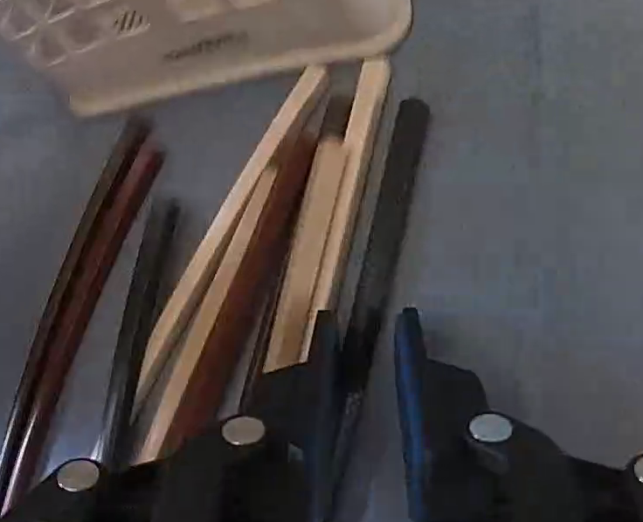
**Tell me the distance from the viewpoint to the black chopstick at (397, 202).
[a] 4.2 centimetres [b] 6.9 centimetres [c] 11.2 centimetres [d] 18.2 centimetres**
[c] 11.2 centimetres

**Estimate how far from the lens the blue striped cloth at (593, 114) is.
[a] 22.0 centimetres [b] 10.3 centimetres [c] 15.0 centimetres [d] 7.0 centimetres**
[b] 10.3 centimetres

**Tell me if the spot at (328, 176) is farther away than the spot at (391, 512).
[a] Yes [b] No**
[a] Yes

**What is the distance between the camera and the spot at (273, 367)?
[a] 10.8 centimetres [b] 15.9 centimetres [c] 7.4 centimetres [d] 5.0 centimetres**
[a] 10.8 centimetres

